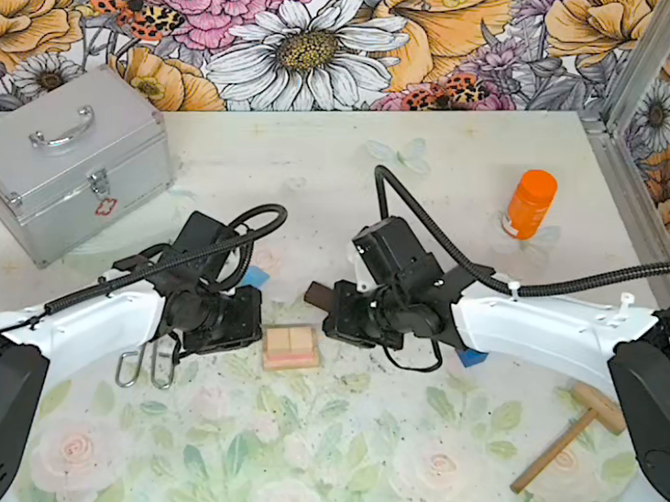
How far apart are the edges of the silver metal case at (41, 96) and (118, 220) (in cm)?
21.5
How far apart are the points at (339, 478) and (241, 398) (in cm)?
15.7
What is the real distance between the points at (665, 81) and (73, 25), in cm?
97.3
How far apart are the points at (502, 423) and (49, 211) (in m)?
0.661
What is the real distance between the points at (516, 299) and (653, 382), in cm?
14.9
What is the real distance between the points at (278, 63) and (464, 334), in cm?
64.4
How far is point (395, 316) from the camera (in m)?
0.765
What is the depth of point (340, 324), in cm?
81.8
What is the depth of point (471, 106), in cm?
127.0
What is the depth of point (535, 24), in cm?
113.7
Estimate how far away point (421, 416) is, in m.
0.897
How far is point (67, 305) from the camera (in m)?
0.569
